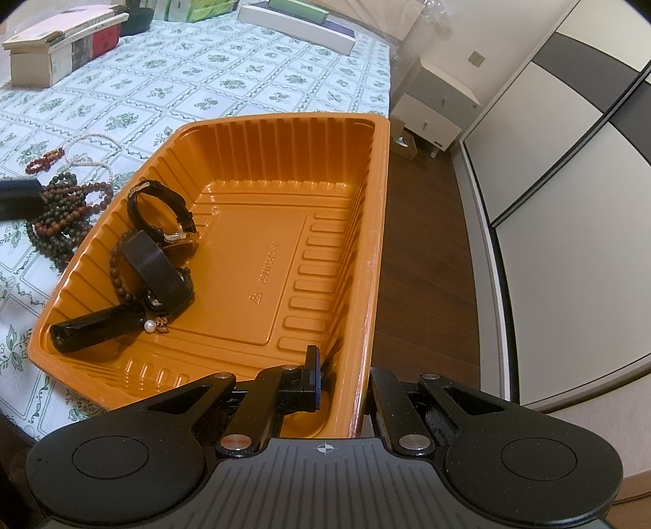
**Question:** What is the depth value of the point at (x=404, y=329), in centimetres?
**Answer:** approx. 101 cm

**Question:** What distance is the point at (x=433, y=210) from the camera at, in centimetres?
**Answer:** approx. 143 cm

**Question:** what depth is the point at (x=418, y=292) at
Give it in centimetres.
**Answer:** approx. 112 cm

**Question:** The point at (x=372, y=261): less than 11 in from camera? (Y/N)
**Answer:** Y

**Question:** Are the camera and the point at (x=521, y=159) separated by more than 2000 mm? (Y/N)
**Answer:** N

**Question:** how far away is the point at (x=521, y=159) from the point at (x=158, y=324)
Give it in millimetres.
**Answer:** approx. 1582 mm

